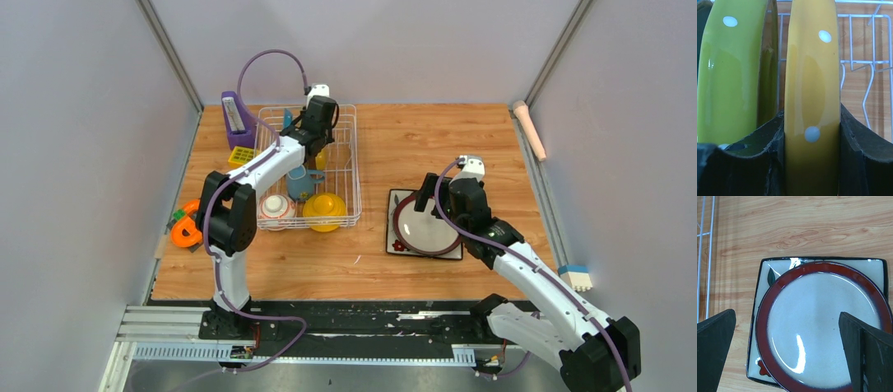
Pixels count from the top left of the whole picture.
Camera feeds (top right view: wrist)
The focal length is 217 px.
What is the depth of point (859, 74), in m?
0.295
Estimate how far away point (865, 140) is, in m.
0.082
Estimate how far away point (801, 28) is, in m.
0.100
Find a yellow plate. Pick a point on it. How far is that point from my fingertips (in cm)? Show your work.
Where the fingertips would meet: at (814, 105), depth ~ 14.9 cm
Yellow plate: at (811, 58), depth ~ 9.7 cm
Ahead = object depth - fingertip depth = 9.7 - 14.9 = -5.2 cm
Right of the fingertips ~ -0.1 cm
Down from the fingertips ~ -2.7 cm
Distance = sqrt(ahead**2 + right**2 + down**2) = sqrt((-5.2)**2 + (-0.1)**2 + (-2.7)**2) = 5.9 cm
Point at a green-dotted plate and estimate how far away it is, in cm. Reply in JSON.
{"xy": [733, 63], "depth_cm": 10.5}
